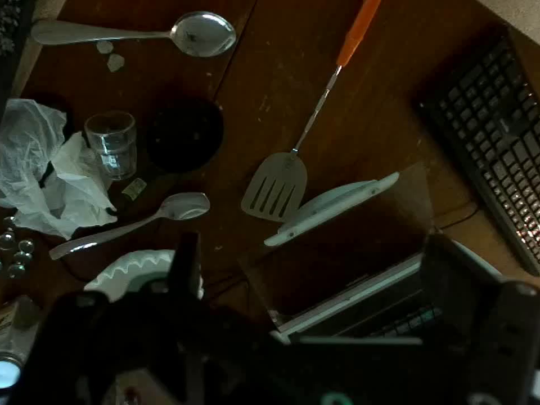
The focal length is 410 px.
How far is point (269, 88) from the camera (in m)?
0.478
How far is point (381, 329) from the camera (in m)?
0.657
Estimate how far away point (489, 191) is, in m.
0.609
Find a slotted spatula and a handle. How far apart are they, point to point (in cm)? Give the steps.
Slotted spatula: at (276, 189), depth: about 52.2 cm
Handle: at (54, 32), depth: about 40.2 cm
Difference across the image: about 27.3 cm
Depth difference = 52.2 - 40.2 = 12.0 cm
Straight-line distance = sqrt(difference across the image^2 + depth difference^2) = sqrt(27.3^2 + 12.0^2) = 29.8 cm
